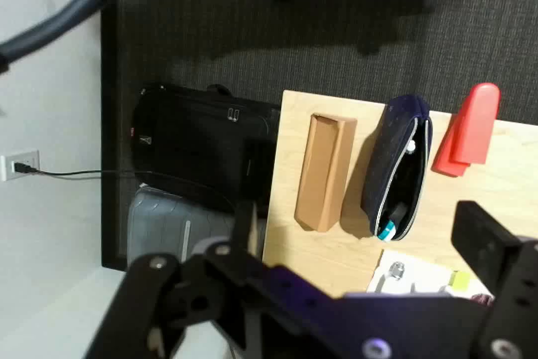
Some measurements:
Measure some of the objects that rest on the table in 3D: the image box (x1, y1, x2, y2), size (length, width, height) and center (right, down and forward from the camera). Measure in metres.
1. dark blue pencil case: [361, 95, 432, 241]; [0.180, 0.061, 0.135]; [0.162, -0.019, 0.474] m
2. red stapler: [432, 83, 500, 177]; [0.129, 0.052, 0.041]; [0.274, -0.065, 0.489] m
3. brown cardboard box: [295, 114, 357, 232]; [0.167, 0.067, 0.070]; [0.080, -0.010, 0.528] m

